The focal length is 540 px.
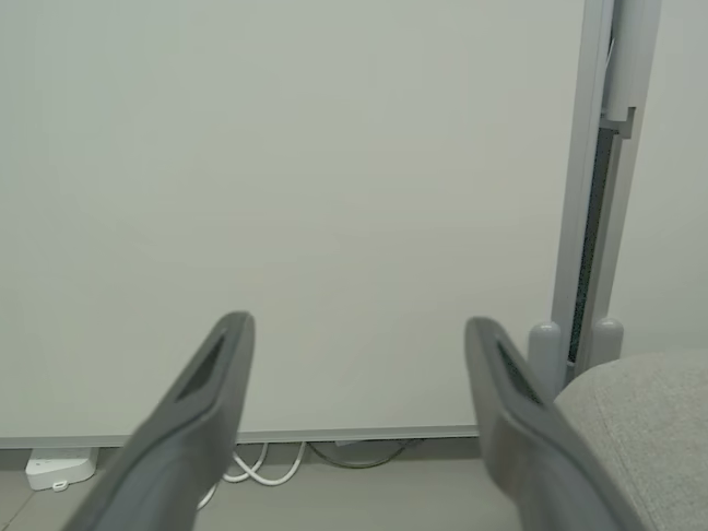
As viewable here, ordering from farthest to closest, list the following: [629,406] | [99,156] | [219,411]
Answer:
[99,156], [629,406], [219,411]

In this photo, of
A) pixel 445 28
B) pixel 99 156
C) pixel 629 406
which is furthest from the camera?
pixel 99 156

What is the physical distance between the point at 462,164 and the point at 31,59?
0.476m

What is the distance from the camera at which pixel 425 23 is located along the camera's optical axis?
0.555 m

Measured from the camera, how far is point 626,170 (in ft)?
1.981

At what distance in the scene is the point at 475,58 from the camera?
564 mm

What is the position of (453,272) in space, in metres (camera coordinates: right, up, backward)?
(0.122, -0.009, -0.655)

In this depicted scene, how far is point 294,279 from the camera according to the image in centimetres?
66.4

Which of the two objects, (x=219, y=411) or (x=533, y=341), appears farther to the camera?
(x=533, y=341)

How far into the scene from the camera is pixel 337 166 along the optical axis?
0.610 meters

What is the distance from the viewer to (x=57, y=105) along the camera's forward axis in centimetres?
59.7

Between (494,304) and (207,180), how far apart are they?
376 millimetres

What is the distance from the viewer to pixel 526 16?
0.548 metres

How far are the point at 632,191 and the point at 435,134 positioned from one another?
9.39 inches

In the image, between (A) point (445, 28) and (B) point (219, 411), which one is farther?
(A) point (445, 28)

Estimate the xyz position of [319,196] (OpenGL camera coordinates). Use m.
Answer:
(-0.040, 0.079, -0.624)

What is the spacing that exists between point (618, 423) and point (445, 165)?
1.134ft

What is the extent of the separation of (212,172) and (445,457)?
53.3 cm

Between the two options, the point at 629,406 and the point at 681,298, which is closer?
the point at 629,406

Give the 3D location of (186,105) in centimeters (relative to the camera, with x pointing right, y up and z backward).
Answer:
(-18.1, 17.2, -59.2)

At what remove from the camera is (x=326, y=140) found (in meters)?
0.601

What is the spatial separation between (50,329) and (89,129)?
27.4 cm

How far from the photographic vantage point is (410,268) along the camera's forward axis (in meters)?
0.654
